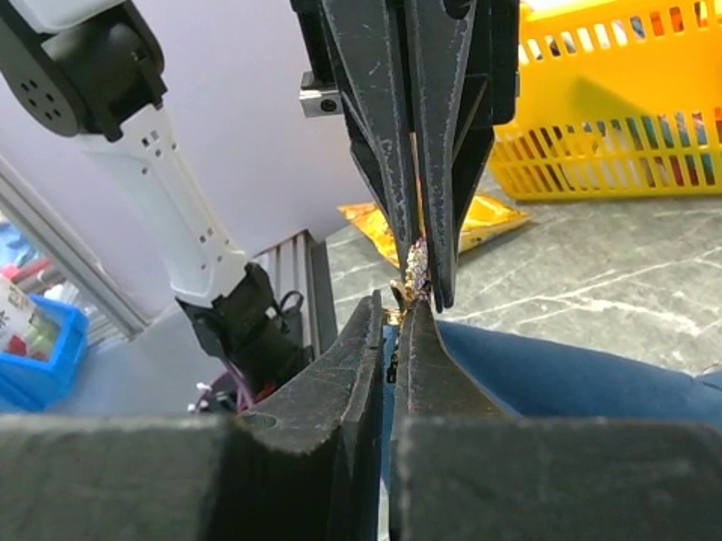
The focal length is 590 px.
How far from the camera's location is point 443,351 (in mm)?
105

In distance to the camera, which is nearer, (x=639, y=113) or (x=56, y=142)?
(x=639, y=113)

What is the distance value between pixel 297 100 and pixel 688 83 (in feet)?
1.694

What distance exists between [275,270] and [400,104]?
2.465 feet

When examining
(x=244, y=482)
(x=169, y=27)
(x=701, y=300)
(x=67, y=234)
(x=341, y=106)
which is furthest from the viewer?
(x=67, y=234)

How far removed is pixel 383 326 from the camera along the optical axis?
4.73 inches

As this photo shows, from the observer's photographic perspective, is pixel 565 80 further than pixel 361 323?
Yes

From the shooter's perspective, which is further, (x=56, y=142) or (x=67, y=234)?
(x=67, y=234)

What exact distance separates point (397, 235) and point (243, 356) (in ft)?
1.677

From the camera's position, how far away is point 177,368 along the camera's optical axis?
0.815m

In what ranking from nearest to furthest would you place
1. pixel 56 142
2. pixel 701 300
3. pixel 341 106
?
pixel 341 106
pixel 701 300
pixel 56 142

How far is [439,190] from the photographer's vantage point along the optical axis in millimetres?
156

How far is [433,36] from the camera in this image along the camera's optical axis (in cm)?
15.3

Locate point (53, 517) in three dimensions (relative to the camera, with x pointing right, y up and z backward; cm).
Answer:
(-1.6, -1.3, -3.3)

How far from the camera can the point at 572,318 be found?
1.753 ft

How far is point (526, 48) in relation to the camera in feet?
1.735

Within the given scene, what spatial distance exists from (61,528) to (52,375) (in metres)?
0.951

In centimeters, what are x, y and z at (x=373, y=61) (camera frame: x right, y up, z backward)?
(0.3, 5.6, -15.6)

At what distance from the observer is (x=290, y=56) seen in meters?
0.795

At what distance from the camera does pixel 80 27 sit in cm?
42.2

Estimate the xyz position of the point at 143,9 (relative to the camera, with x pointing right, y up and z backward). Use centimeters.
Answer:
(-27.0, 32.6, -74.6)

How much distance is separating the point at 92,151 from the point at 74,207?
429 mm

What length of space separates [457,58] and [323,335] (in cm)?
58.2
